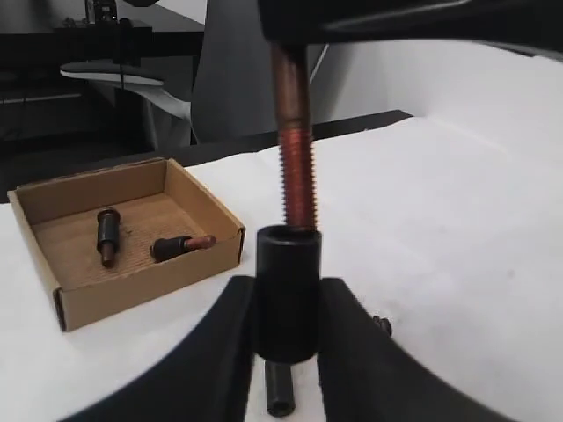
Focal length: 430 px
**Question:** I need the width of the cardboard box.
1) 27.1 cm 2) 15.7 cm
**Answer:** 2

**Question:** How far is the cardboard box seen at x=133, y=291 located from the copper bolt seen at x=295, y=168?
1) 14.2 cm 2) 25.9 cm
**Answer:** 2

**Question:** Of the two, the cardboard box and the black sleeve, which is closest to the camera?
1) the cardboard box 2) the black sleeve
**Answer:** 2

